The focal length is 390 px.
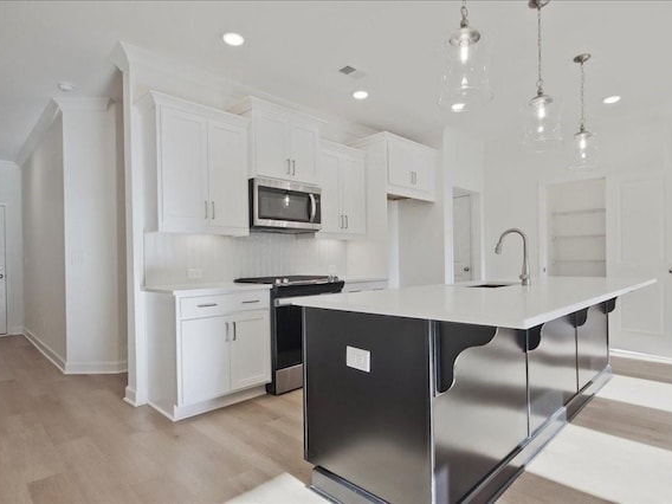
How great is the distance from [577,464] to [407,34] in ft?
9.53

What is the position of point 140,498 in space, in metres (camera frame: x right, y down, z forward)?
(-0.90, 1.14, 1.84)

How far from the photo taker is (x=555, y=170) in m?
5.17

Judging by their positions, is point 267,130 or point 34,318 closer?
point 267,130

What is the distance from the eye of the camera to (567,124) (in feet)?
15.9

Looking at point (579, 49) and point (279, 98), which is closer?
point (579, 49)

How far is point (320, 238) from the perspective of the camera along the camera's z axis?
4213 millimetres

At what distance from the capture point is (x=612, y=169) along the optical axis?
4.68m

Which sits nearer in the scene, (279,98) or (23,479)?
(23,479)

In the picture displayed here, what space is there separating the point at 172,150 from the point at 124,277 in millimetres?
1795

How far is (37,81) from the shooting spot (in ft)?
11.7

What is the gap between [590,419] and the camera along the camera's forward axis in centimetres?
262

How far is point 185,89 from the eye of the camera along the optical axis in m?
3.39

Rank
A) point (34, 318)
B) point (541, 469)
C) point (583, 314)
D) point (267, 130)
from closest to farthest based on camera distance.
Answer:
1. point (541, 469)
2. point (583, 314)
3. point (267, 130)
4. point (34, 318)

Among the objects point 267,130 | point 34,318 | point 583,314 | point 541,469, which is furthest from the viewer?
point 34,318

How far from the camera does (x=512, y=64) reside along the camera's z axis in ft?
10.7

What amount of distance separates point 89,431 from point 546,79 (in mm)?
4589

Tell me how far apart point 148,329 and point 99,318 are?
1329mm

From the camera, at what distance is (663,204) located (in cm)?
427

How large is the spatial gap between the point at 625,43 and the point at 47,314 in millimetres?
6379

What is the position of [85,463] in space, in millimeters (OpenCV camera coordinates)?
(-1359, 1149, 2185)

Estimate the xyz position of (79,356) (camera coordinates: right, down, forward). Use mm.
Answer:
(-2566, 1051, 4032)

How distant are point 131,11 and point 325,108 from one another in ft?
6.86
